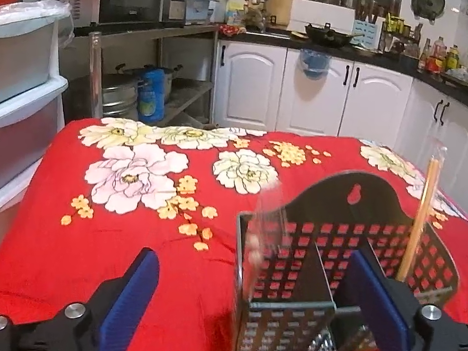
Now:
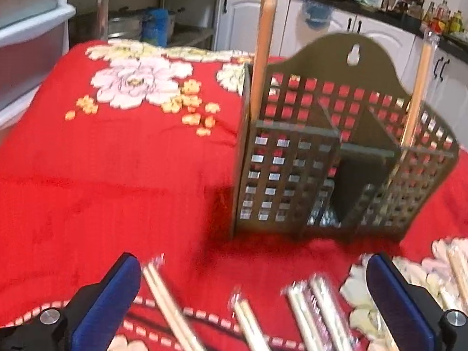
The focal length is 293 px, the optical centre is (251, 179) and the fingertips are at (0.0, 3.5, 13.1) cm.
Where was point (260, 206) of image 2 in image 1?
[259, 347]
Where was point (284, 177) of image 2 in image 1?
[280, 330]
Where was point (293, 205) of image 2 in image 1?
[290, 345]
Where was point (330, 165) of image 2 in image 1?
[324, 323]
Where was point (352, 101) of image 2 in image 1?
[351, 236]
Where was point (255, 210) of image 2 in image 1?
[253, 349]
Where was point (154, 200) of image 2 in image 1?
[156, 336]
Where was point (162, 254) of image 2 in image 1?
out of view
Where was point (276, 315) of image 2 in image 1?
out of view
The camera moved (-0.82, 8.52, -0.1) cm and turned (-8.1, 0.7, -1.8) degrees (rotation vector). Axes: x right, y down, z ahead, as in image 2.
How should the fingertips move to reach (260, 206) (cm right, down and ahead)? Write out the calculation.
Match in image 1: (259, 347)
Lens distortion: too large to triangulate
Estimated depth ≈ 22.2 cm
Right of the camera = (x - centre x) * depth / focal length = (260 - 251) * 22.2 / 293 = 0.7 cm
Down from the camera = (y - centre y) * depth / focal length = (206 - 179) * 22.2 / 293 = 2.0 cm
Offset = (right, down, depth) - fingertips = (0.7, 2.0, 22.2) - (0.0, 3.5, 13.1) = (0.7, -1.5, 9.1) cm
Would closing now pinch that exact spot? no
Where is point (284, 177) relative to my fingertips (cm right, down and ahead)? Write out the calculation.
Match in image 1: (280, 330)
Lens distortion: too large to triangulate
Estimated depth ≈ 20.3 cm
Right of the camera = (x - centre x) * depth / focal length = (284 - 251) * 20.3 / 293 = 2.3 cm
Down from the camera = (y - centre y) * depth / focal length = (177 - 179) * 20.3 / 293 = -0.1 cm
Offset = (right, down, depth) - fingertips = (2.3, -0.1, 20.3) - (0.0, 3.5, 13.1) = (2.3, -3.6, 7.2) cm
Would closing now pinch that exact spot? no
